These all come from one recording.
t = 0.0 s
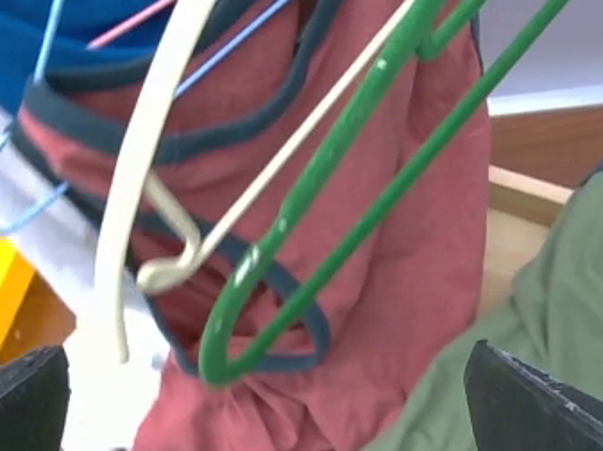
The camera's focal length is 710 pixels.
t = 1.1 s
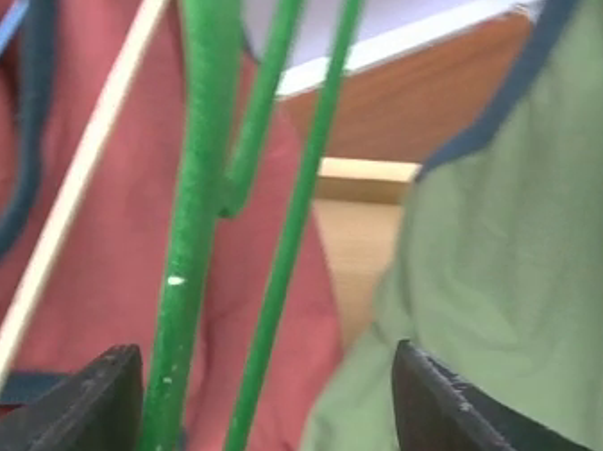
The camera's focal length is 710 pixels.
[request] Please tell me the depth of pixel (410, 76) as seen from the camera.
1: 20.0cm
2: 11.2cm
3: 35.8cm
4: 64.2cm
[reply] 4
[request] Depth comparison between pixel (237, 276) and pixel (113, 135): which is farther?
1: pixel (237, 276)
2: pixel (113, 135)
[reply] 1
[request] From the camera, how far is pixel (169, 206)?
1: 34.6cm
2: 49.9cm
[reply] 1
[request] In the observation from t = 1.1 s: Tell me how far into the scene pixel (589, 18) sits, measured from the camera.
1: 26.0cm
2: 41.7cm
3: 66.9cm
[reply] 1
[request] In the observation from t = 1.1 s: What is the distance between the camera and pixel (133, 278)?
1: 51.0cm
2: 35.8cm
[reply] 2
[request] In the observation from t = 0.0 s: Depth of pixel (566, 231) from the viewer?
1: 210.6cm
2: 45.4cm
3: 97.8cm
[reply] 2
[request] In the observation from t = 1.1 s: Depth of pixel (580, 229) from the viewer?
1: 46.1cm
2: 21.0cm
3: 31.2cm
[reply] 3
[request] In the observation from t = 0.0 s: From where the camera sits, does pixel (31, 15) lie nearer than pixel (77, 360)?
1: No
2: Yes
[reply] 2
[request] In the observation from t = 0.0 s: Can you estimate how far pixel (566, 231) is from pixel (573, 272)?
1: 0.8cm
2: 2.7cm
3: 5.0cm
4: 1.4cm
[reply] 2
